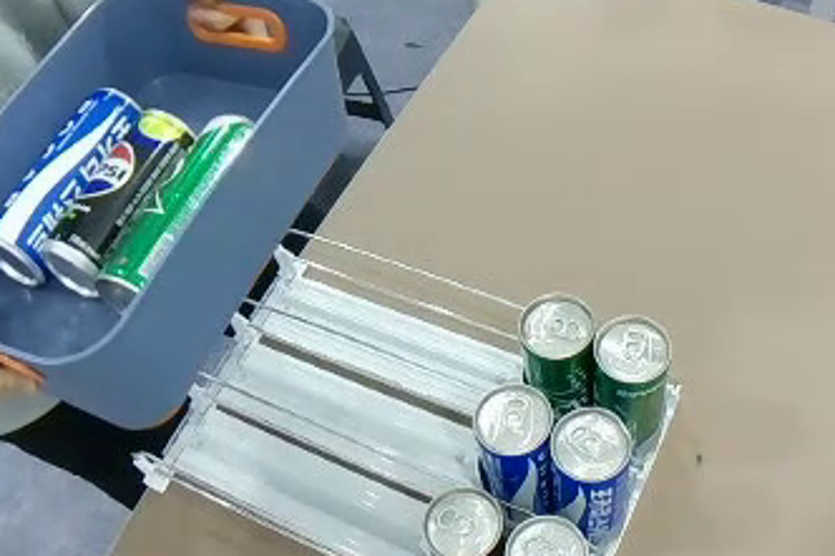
**If you stood opposite the camera facing the lens, which side is the blue can at <21, 230> on, left or right?**
Right

**If we want the blue can at <21, 230> and the green can at <630, 348> less likely to touch, which way should the green can at <630, 348> be nudged sideways in the picture, right or left?**
Right

**If this photo were rotated 90 degrees counterclockwise, would the blue bin at <127, 366> end up nearer the top or bottom?**
Bottom

**If a horizontal line swept down the image from its top edge, which would it touch first, the blue can at <21, 230> or the green can at <630, 348>?**
The blue can

